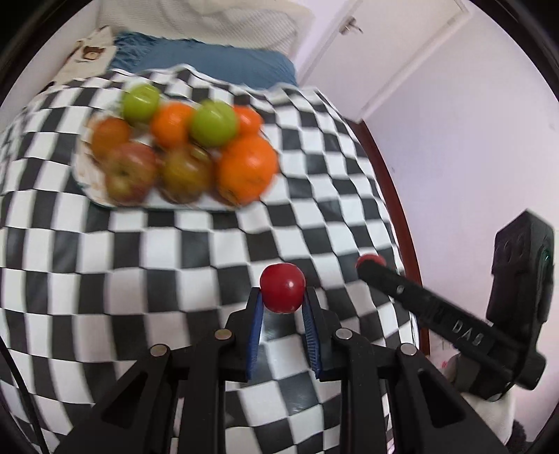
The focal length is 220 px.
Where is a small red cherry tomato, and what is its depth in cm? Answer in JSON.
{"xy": [283, 287], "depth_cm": 11.1}
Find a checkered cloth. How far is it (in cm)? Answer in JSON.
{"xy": [196, 251], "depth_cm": 21.7}
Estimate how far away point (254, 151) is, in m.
0.223
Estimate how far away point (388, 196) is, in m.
1.673
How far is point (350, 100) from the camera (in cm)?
169.0
